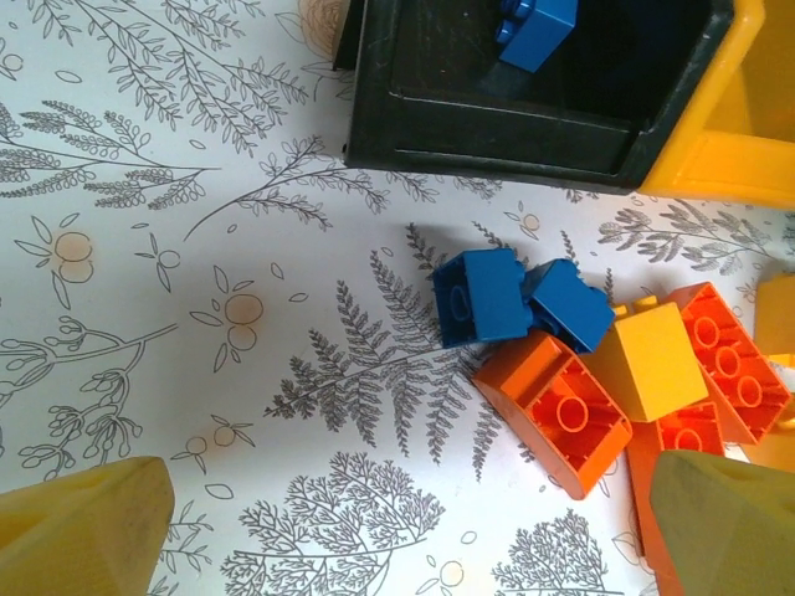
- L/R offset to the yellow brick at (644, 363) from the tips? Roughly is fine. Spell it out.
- right nine centimetres
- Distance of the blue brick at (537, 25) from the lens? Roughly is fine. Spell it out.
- twenty centimetres
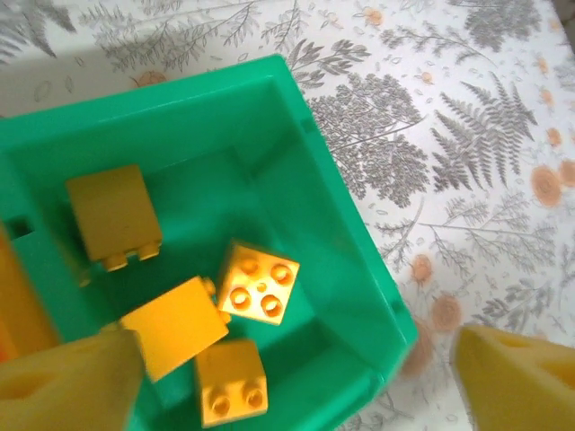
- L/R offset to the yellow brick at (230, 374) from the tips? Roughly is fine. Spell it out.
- left three centimetres
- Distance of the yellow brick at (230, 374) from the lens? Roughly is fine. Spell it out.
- seventeen centimetres
